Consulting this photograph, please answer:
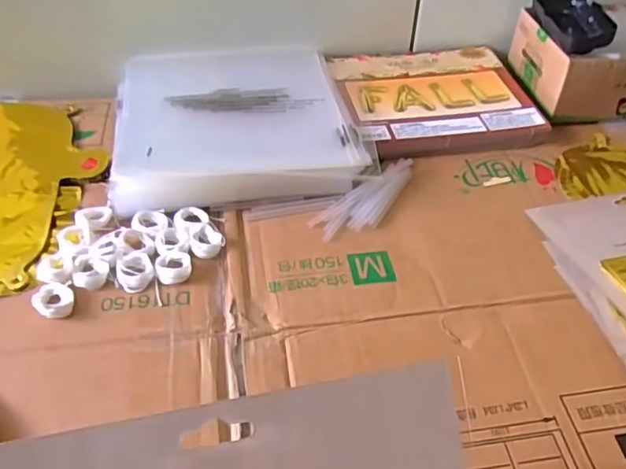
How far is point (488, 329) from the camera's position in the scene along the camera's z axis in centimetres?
41.6

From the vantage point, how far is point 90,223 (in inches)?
18.76

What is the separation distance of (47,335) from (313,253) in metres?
0.203

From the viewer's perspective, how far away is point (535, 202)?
516 millimetres

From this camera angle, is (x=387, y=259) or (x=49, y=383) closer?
(x=49, y=383)

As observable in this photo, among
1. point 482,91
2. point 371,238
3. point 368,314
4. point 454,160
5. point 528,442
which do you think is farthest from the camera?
point 482,91

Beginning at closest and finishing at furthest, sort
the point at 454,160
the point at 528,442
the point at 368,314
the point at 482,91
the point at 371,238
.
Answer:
the point at 528,442 → the point at 368,314 → the point at 371,238 → the point at 454,160 → the point at 482,91

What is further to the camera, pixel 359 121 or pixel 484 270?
pixel 359 121

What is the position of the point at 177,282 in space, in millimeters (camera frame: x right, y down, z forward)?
(-104, 37, 445)

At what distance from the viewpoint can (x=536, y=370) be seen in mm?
394

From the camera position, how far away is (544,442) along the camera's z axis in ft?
1.183

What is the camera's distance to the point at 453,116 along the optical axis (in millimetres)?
581

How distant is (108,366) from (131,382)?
23 millimetres

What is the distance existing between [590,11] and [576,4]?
0.030 m

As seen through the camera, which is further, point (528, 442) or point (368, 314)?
point (368, 314)

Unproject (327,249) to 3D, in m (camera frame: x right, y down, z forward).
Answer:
(0.012, 0.012, 0.470)

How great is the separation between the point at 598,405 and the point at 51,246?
421mm

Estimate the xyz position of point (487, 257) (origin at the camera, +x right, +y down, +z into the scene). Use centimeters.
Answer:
(14.0, 1.9, 46.6)

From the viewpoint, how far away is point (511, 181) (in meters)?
0.538

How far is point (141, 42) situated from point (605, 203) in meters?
0.520

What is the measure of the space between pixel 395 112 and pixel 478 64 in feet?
0.466

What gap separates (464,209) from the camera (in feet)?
1.672

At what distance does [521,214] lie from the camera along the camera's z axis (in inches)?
19.79
